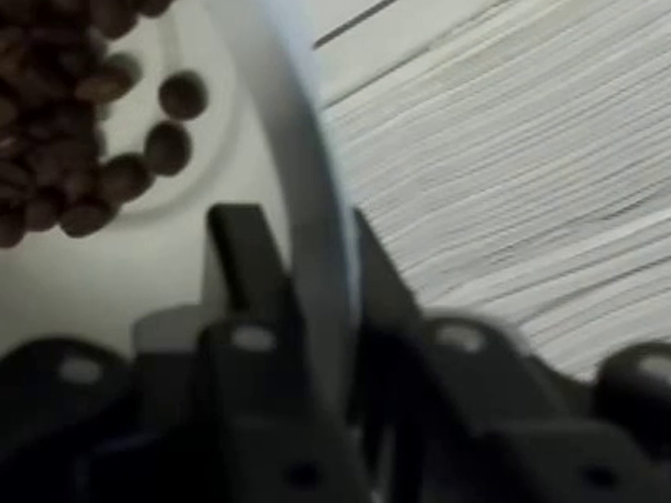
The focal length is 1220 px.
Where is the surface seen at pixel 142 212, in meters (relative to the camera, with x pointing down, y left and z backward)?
(-0.007, 0.033, -0.212)

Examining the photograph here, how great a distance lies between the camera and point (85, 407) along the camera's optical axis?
11.3 centimetres

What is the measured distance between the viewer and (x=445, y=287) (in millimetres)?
354

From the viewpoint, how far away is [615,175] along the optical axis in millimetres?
337

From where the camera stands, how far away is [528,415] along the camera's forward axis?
0.116 m

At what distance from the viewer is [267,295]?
0.142 m

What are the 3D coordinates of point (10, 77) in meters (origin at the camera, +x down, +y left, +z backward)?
(-0.029, 0.054, -0.200)

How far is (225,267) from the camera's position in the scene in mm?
154

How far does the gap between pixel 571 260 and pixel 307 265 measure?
0.197 meters

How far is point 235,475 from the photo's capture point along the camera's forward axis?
0.100m

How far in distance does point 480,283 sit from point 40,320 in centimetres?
15.2

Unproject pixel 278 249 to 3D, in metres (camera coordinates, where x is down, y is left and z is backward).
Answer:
(0.000, 0.007, -0.154)

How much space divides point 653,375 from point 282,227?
2.92 inches

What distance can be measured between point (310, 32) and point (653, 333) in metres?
0.131

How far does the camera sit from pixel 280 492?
9.8cm

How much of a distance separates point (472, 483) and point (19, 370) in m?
0.043

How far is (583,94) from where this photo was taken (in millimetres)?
350

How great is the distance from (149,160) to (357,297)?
7.2 centimetres
